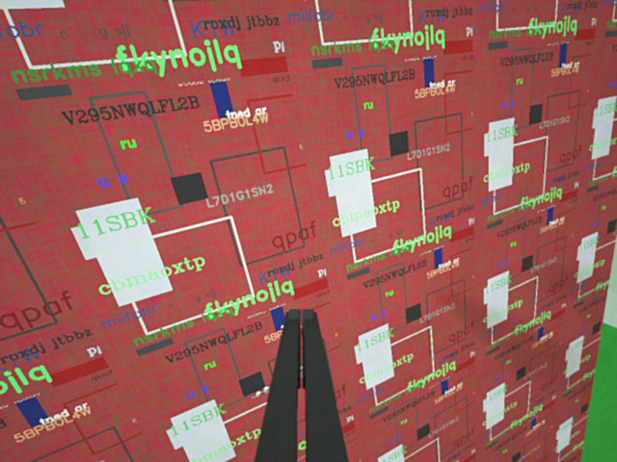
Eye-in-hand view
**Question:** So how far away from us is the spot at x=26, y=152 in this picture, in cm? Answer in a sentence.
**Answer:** In this image, the depth of the spot at x=26, y=152 is roughly 18.6 cm.

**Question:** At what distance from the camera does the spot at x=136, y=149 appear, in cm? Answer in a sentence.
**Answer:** Relative to the camera, the spot at x=136, y=149 sits at a depth of 20.8 cm.

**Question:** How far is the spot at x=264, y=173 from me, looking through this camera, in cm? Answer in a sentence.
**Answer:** In camera coordinates, the spot at x=264, y=173 has a depth of 24.5 cm.

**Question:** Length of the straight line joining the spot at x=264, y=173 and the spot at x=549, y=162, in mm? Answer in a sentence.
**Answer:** The spot at x=549, y=162 lies at a distance from the spot at x=264, y=173 of about 403 mm.

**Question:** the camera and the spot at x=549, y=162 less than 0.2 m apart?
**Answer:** no

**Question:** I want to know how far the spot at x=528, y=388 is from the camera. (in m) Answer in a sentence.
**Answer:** The distance between the lens and the spot at x=528, y=388 is 0.491 m.

